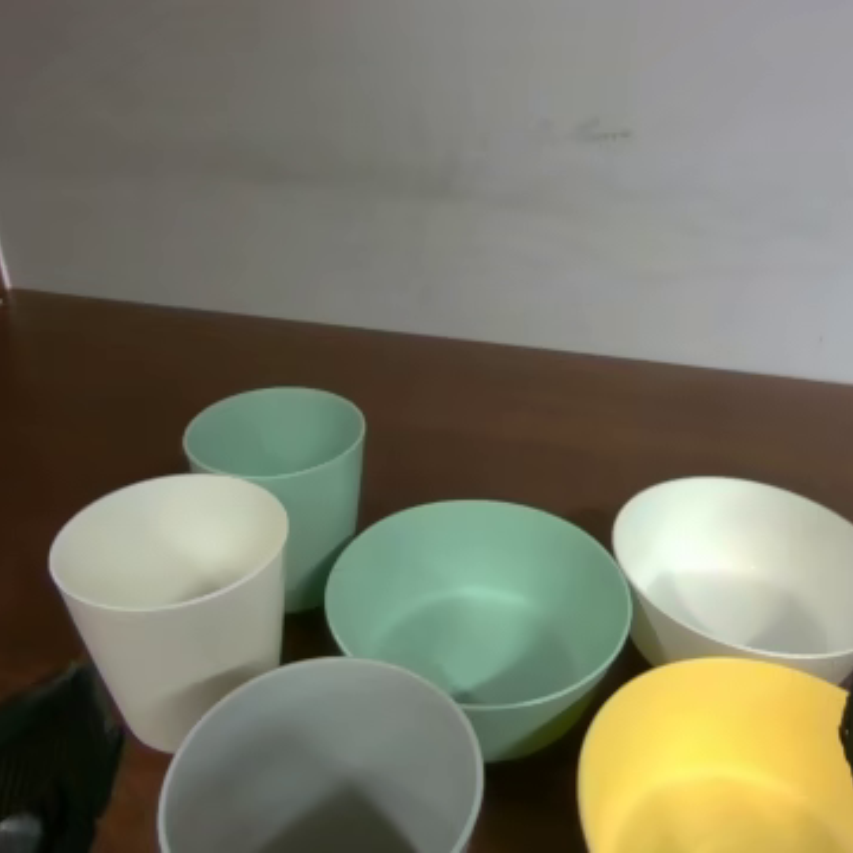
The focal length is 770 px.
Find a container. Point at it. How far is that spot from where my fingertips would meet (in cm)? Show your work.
Where the fingertips would meet: at (481, 700), depth: about 9.5 cm
Container: at (325, 761), depth: about 22.7 cm
Forward = object depth - fingertip depth = 22.7 - 9.5 = 13.2 cm
Right of the fingertips: about -4.7 cm
Down from the fingertips: about 6.5 cm
Distance = sqrt(forward^2 + right^2 + down^2) = sqrt(13.2^2 + (-4.7)^2 + 6.5^2) = 15.4 cm
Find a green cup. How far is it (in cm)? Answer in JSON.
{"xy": [477, 591], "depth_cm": 36.6}
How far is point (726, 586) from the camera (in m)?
0.38
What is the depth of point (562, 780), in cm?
28.7
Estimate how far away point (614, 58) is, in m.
0.53
